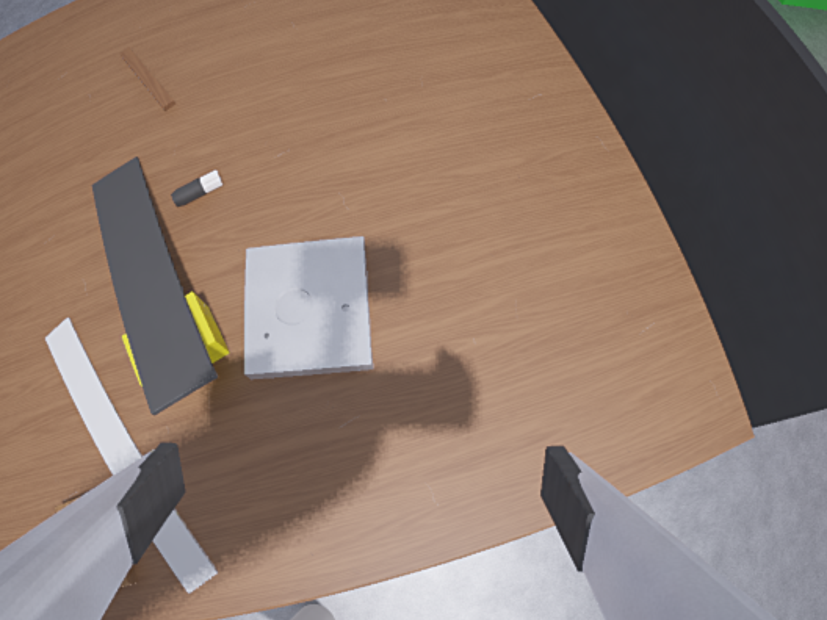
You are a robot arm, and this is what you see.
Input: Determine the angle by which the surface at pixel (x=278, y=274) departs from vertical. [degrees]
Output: 90
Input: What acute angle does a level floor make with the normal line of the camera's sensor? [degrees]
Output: 70
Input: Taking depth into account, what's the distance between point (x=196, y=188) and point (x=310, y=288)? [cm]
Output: 13.7
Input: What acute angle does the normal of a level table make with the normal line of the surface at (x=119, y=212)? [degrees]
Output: 10
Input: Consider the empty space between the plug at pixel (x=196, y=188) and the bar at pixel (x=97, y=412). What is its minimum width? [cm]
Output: 12.8
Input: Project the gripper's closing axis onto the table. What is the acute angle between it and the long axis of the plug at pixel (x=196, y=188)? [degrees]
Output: 27
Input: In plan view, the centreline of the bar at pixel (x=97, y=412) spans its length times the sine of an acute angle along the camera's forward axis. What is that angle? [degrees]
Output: 51
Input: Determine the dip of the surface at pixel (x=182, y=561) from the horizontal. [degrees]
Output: 0
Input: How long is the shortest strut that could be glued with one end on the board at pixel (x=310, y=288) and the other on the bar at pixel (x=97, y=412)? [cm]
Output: 10.0
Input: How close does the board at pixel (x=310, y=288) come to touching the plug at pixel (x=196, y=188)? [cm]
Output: 7.3
